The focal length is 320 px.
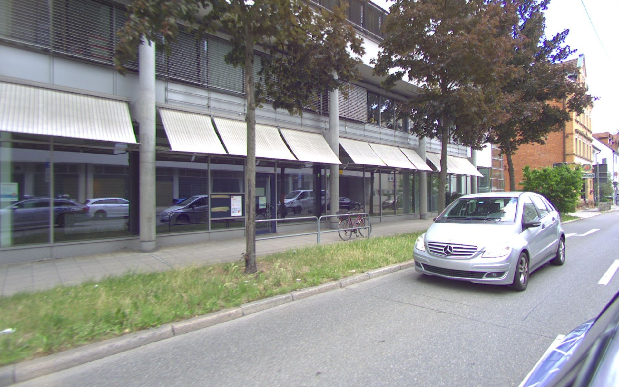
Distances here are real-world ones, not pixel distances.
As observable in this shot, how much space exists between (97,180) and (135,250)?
558 centimetres

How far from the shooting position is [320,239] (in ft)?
32.8

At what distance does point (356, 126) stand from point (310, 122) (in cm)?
296

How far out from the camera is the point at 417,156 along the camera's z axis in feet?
58.9

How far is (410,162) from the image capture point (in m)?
16.7

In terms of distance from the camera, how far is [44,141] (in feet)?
25.6

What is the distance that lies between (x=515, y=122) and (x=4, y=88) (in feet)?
63.7

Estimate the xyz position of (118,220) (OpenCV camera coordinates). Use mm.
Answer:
(-7542, 1183, 12946)

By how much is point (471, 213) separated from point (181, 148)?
7.49m

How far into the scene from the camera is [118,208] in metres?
13.1

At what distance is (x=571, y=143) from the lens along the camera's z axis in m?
29.9

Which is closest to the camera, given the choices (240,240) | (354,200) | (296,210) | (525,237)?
(525,237)

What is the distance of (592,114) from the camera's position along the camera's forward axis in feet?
115

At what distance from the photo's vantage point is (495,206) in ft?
25.4

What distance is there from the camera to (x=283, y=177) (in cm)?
1528

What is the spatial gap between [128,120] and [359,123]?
10.2m

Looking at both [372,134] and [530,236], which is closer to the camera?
[530,236]

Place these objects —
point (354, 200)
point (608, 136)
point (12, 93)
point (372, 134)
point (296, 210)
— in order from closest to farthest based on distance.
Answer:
point (12, 93) < point (296, 210) < point (372, 134) < point (354, 200) < point (608, 136)

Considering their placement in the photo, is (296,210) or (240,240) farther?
(296,210)

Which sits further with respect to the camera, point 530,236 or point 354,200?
point 354,200

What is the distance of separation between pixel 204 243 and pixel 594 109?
149 feet

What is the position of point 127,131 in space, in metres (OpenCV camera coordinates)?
(-5.34, -1.69, 9.61)

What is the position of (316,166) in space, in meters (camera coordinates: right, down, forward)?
(0.52, -1.00, 14.49)
